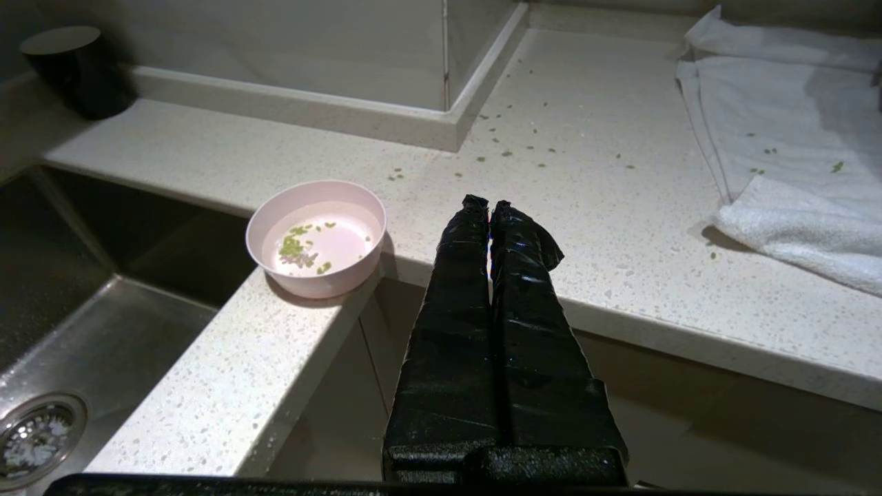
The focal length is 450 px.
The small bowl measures 0.117 metres across.
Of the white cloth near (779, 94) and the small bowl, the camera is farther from the white cloth.
